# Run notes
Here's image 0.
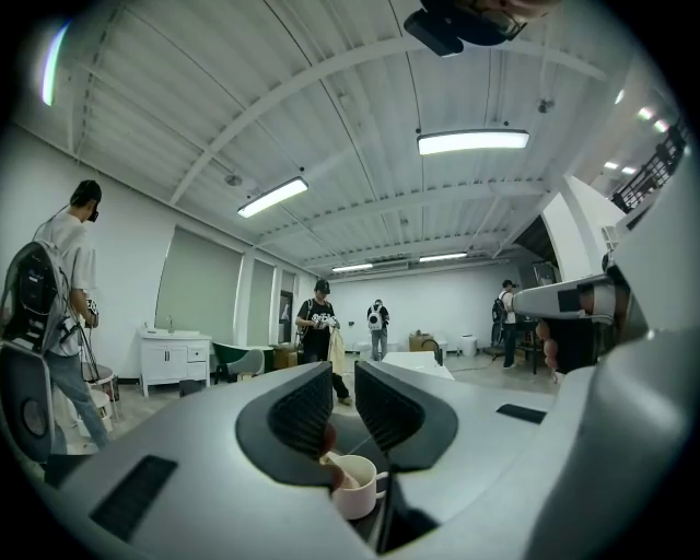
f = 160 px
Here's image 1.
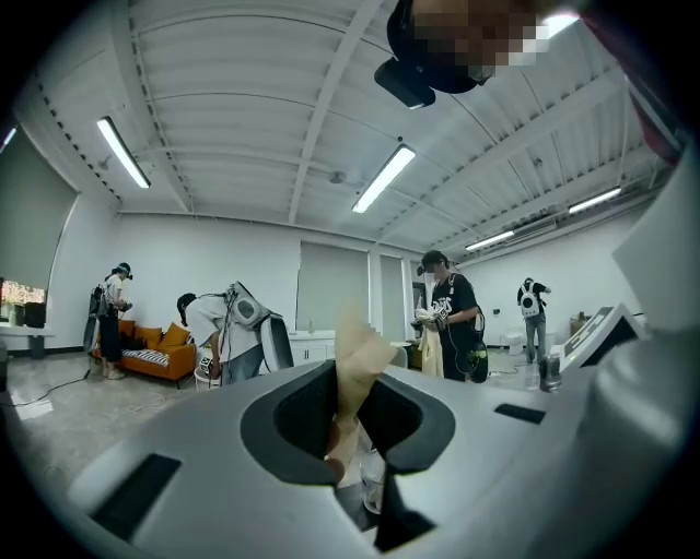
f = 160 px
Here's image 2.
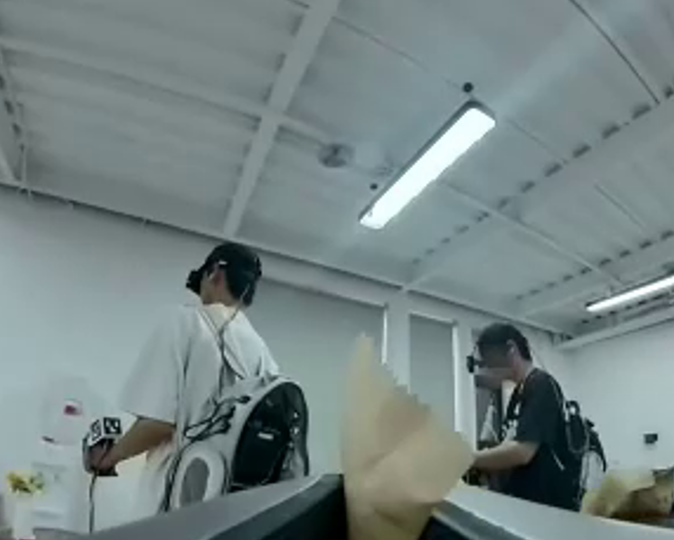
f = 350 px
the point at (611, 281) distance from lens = 3.04 meters.
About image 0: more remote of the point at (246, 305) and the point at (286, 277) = The point at (286, 277).
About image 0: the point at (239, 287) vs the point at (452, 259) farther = The point at (452, 259).
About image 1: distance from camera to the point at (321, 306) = 2.92 meters.
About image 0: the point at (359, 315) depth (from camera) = 4.82 meters.
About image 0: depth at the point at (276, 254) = 3.77 meters.
